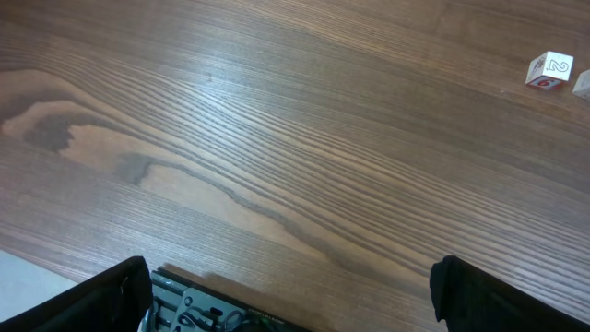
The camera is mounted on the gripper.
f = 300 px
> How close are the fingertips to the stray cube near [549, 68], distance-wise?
41.5 cm
